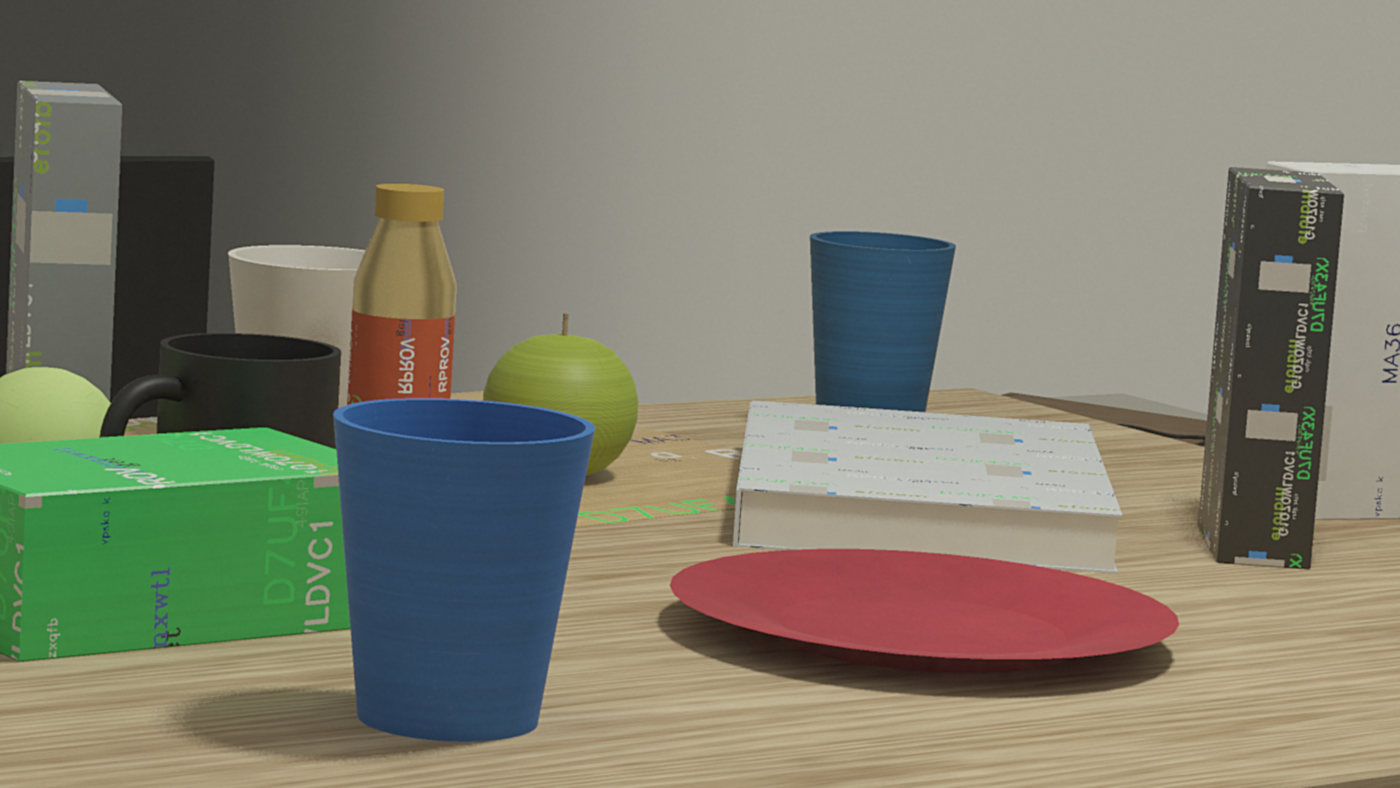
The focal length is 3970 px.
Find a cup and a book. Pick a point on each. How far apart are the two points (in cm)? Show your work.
Cup: at (456, 559), depth ≈ 131.1 cm
Book: at (925, 486), depth ≈ 172.3 cm
Difference across the image ≈ 17.9 cm
Depth difference = 172.3 - 131.1 = 41.2 cm
Straight-line distance = sqrt(difference across the image^2 + depth difference^2) = sqrt(17.9^2 + 41.2^2) = 44.9 cm
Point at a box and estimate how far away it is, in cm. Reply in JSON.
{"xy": [167, 542], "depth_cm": 143.0}
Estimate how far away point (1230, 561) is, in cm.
172.7
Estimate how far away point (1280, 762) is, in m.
1.376
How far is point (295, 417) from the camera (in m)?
1.604
